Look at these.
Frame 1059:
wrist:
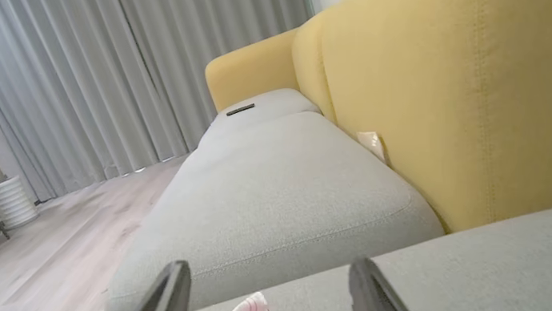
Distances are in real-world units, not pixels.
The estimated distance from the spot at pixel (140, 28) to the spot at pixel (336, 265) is 3.42 m.
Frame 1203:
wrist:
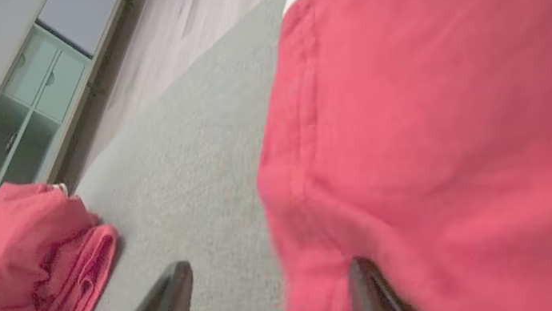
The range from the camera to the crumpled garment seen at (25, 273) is 0.28 m.
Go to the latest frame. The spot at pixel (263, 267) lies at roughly 0.17 m from the camera.
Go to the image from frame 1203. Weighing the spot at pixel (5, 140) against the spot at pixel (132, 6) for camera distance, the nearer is the spot at pixel (5, 140).
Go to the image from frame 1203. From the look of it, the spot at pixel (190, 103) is 0.33 m from the camera.
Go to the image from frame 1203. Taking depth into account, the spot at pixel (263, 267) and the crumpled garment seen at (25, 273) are 0.22 m apart.
